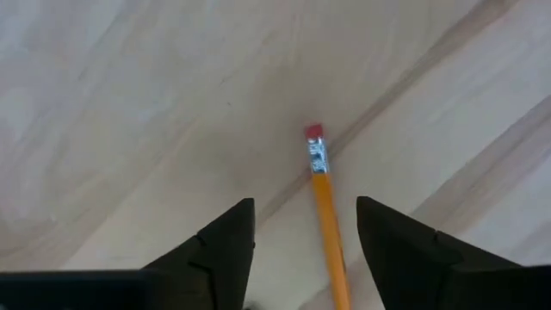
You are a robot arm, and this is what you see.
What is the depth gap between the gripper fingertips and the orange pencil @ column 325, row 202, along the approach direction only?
0.009 metres
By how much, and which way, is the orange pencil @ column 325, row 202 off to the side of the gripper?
0.010 metres right
